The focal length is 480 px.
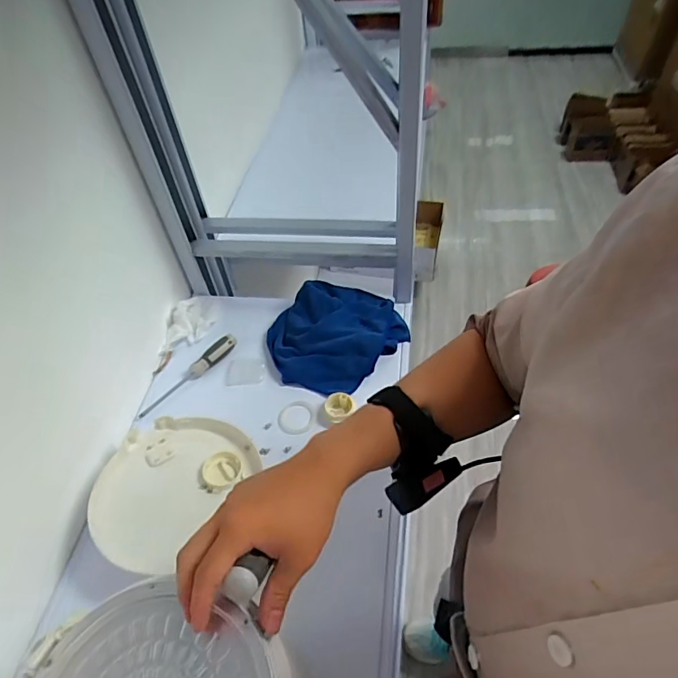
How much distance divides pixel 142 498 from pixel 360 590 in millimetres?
370

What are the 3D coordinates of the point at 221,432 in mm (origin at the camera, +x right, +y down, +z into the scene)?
(-166, 131, 679)

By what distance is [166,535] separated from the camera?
0.571 m

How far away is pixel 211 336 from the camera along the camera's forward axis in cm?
82.8

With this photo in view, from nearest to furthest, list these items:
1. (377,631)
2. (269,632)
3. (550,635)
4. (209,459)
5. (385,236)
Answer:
(550,635), (269,632), (209,459), (377,631), (385,236)

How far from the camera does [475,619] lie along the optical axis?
364 millimetres

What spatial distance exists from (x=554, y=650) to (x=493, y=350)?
10.02 inches

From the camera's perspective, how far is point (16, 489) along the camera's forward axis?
2.231 ft

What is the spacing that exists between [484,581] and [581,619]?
0.110 m

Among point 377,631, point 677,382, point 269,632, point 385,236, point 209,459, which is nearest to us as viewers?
point 677,382

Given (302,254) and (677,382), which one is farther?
(302,254)

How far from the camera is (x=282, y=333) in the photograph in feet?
2.624

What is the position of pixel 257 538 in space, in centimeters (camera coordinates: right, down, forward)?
(-6.0, 14.8, 35.9)

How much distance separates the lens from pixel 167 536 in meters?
0.571

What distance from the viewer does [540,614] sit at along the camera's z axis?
28.7 centimetres

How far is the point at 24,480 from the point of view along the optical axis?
68.2cm

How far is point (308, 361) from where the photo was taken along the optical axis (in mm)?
761

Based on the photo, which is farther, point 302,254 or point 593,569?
point 302,254

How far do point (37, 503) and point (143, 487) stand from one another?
0.204 metres

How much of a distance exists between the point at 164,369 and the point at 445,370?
1.700 feet

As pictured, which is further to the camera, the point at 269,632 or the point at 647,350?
the point at 269,632

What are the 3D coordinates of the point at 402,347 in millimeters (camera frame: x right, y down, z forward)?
(105, 13, 803)

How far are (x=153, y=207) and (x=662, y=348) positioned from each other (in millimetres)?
738
